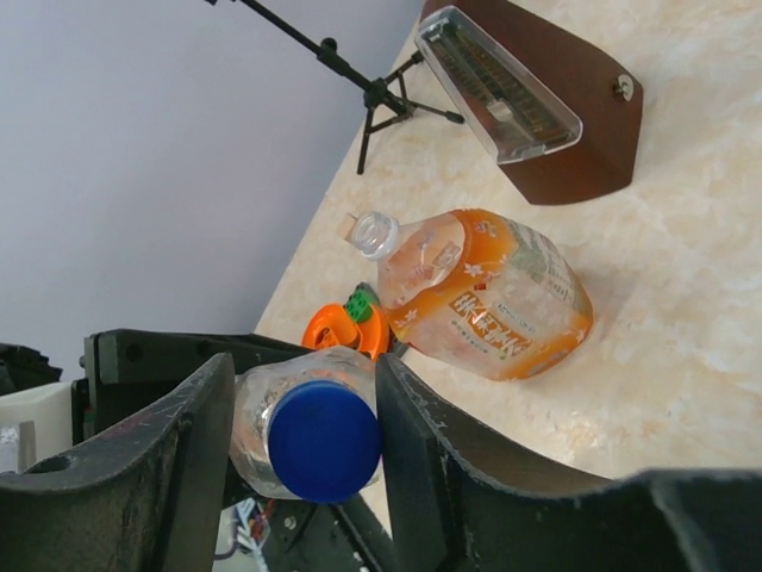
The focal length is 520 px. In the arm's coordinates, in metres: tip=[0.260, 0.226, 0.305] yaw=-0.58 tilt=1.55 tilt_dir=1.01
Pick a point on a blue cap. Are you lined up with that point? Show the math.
Blue cap: at (324, 440)
Where the gripper would land if lowered straight down: (703, 524)
Gap right in the picture ≈ 0.007 m (measured parallel to the ground, though from here the point appears left of the landing spot)
Gap up in the picture ≈ -0.027 m (measured parallel to the ground, though from here the point appears above the landing spot)
Picture right, in the arm's axes = (cos(yaw), sin(yaw)) = (cos(-0.58), sin(-0.58)) = (0.836, -0.548)
Picture up, in the arm's axes = (-sin(yaw), cos(yaw)) = (0.548, 0.836)
Move = gap right × picture right + gap up × picture up = 0.007 × (0.836, -0.548) + (-0.027) × (0.548, 0.836) = (-0.009, -0.026) m
New position = tip + move = (0.260, 0.226) + (-0.009, -0.026) = (0.251, 0.200) m
Distance to move = √((-0.009)² + (-0.026)²) = 0.028 m
Lined up (within 0.02 m)? 0.028 ≥ 0.02, so no
